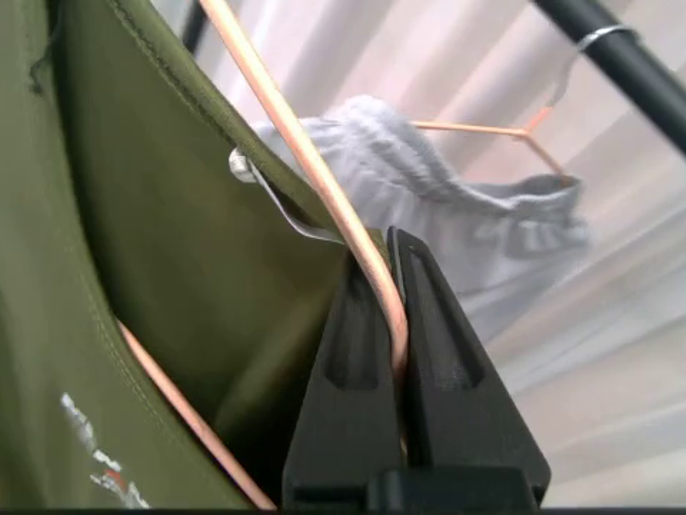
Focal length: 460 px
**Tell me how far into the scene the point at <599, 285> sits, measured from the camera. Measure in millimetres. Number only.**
1014

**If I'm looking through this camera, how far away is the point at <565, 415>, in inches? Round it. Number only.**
48

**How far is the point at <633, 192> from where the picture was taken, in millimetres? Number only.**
923

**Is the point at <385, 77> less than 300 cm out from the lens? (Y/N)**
Y

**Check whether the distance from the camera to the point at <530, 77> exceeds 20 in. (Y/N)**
Y

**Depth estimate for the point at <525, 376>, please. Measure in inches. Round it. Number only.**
47

